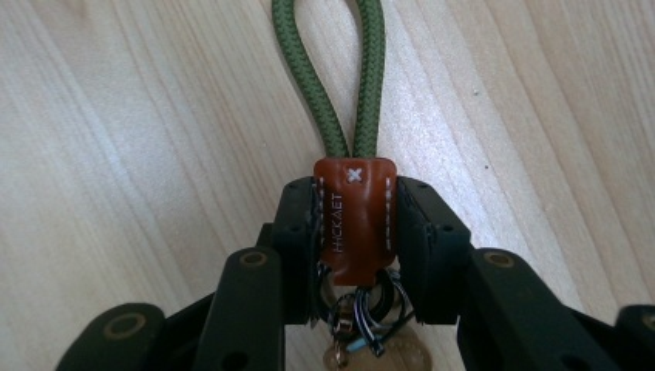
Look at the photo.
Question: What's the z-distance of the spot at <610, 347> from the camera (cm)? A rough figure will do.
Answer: roughly 6 cm

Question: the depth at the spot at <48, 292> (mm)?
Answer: roughly 119 mm

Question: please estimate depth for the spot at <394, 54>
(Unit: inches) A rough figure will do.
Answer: roughly 4 in

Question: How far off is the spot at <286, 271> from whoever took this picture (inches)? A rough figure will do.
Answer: roughly 3 in

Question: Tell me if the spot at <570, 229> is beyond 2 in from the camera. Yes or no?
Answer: yes

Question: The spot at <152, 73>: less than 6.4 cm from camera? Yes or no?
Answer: no

